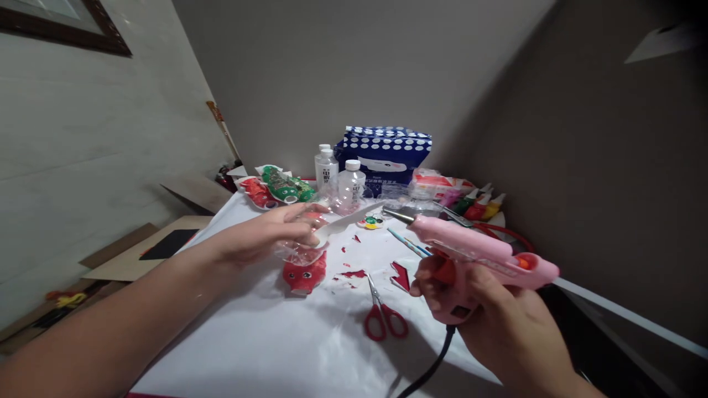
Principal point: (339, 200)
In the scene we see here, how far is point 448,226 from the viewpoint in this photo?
13.2cm

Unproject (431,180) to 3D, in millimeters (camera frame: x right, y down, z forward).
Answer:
(268, -77, 504)

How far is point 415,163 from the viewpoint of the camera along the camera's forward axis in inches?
17.20

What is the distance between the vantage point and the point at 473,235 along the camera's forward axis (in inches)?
5.07

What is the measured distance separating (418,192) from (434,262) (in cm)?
39.0

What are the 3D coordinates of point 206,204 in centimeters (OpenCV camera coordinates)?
(-133.8, 6.6, 174.0)

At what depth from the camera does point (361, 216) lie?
0.168 meters

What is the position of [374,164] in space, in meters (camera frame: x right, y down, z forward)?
(0.098, -0.134, 0.489)

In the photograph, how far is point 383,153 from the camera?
0.428m

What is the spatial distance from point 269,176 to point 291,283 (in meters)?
0.349

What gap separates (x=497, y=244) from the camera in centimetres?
12.6

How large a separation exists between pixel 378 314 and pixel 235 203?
0.516 metres

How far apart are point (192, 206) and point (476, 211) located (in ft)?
7.122

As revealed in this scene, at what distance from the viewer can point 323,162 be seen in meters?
0.480

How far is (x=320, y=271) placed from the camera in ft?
0.867

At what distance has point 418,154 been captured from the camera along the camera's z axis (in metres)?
0.416

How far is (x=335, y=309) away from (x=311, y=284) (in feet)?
0.201

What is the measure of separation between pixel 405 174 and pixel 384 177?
0.060m
